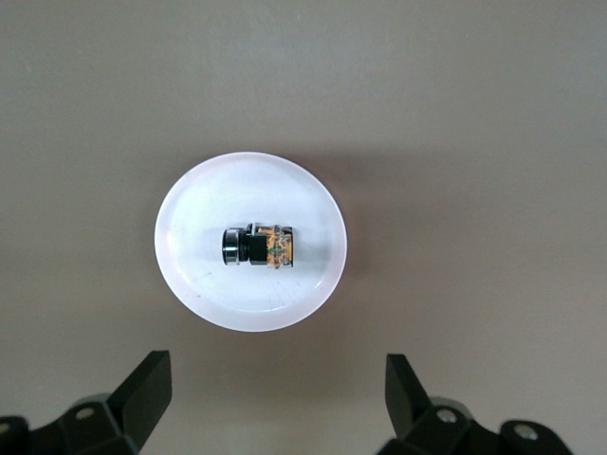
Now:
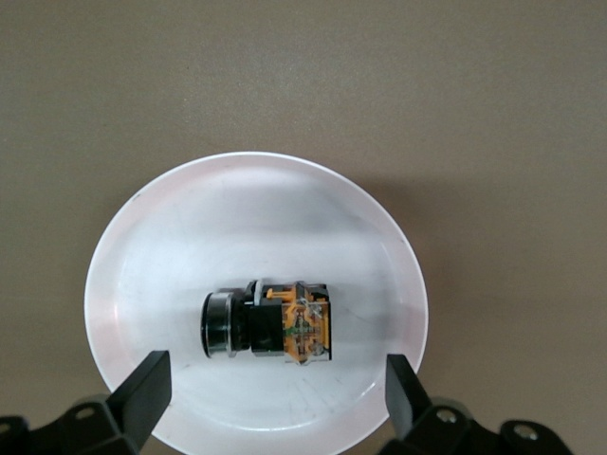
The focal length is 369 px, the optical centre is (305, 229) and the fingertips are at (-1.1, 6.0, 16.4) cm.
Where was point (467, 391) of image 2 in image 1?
[370, 292]
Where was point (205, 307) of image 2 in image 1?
[224, 237]
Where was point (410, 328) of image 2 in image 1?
[337, 254]
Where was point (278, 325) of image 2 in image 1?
[264, 247]
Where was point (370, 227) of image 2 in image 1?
[317, 197]
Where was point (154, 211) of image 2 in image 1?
[193, 182]
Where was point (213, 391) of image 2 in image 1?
[225, 288]
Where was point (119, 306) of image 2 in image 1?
[171, 237]
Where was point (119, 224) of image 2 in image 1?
[175, 190]
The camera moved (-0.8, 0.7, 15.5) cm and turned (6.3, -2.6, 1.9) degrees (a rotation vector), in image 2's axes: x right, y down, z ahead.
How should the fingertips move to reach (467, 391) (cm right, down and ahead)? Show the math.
Same point in image 1: (370, 292)
Lens distortion: small
Corrected for the turn = (370, 292) rotated by (-6.3, 2.6, -1.9) degrees = (392, 333)
Shift in x = 392 - 467 = -75 px
Pixels from centre = 392 - 305 = 87 px
Depth = (focal length * move right - pixels from centre * move ahead) / shift = (369 * (-0.8) - 87 * 15.5) / (-75) = (-295.2 - 1348.5) / (-75) = -1643.7 / (-75) = 21.9 cm
Right of the camera ≈ 9.7 cm
Down from the camera ≈ 9.8 cm
Offset = (right, down, depth) - fingertips = (9.7, 9.8, 21.9) - (-1.1, 6.0, 16.4) = (10.8, 3.8, 5.5) cm
Would the fingertips close on that exact spot? no
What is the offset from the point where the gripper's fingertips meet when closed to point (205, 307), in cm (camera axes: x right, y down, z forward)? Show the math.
Same point in image 1: (224, 237)
Lens distortion: small
Corrected for the turn = (224, 237) rotated by (-6.3, 2.6, -1.9) degrees = (242, 280)
Shift in x = 242 - 205 = 37 px
Pixels from centre = 242 - 305 = -63 px
Depth = (focal length * move right - pixels from centre * move ahead) / shift = (369 * (-0.8) - (-63) * 15.5) / 37 = (-295.2 - (-976.5)) / 37 = 681.3 / 37 = 18.4 cm
Right of the camera = (x - centre x) * depth / focal length = (205 - 305) * 18.4 / 369 = -5.0 cm
Down from the camera = (y - centre y) * depth / focal length = (307 - 229) * 18.4 / 369 = 3.9 cm
Offset = (right, down, depth) - fingertips = (-5.0, 3.9, 18.4) - (-1.1, 6.0, 16.4) = (-3.9, -2.1, 2.0) cm
Would the fingertips close on that exact spot? no
